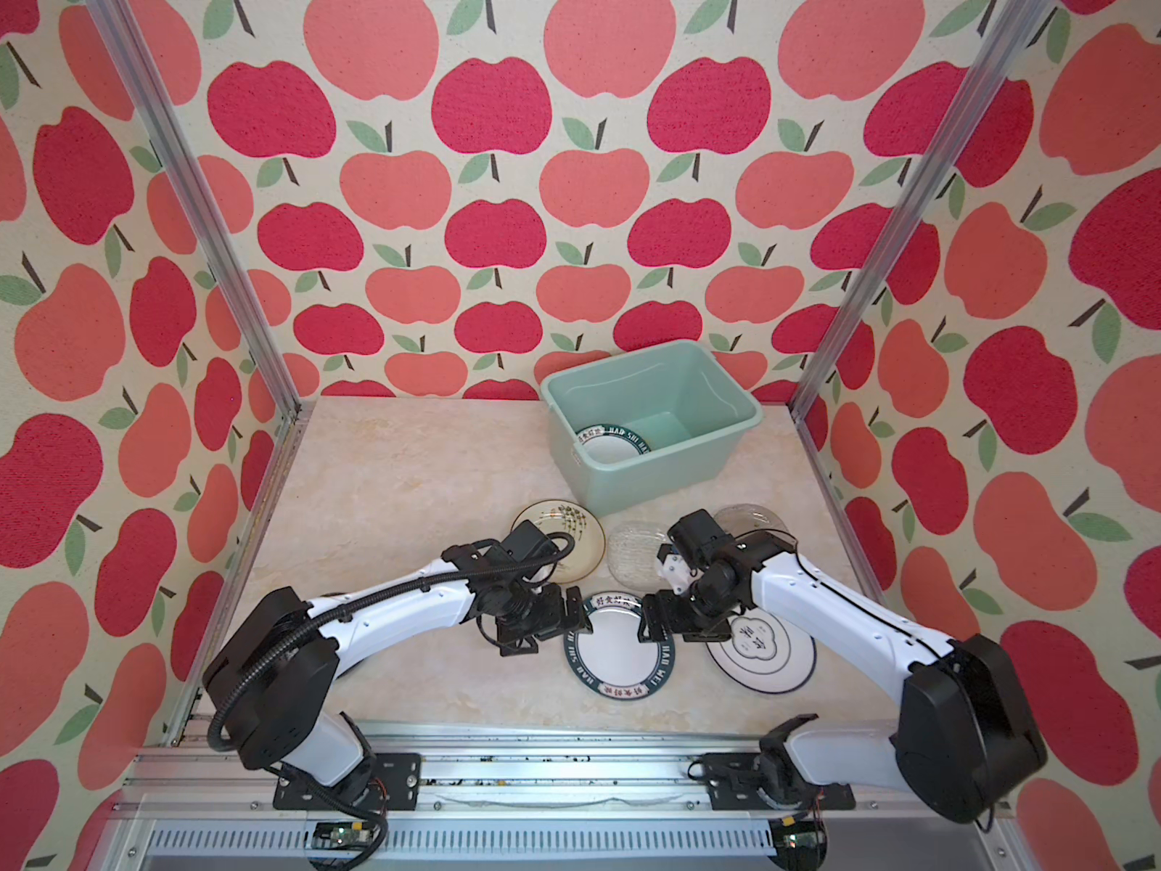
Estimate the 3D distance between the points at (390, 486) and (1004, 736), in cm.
94.9
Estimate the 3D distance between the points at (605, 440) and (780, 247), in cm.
48.6
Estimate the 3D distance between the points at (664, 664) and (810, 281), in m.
0.78
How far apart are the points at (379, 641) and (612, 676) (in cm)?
47.4
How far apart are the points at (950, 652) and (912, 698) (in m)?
0.06
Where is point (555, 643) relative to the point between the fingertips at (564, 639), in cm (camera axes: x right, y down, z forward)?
-0.8, 3.3, 7.7
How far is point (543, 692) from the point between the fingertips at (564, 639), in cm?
9.9
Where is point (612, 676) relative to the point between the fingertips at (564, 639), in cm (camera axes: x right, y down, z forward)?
8.0, 6.9, 3.3
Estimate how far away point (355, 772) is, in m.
0.65
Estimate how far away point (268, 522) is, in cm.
104.4
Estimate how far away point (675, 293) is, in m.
1.06
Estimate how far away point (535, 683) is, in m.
0.85
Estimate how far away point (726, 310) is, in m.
1.09
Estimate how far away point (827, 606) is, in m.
0.52
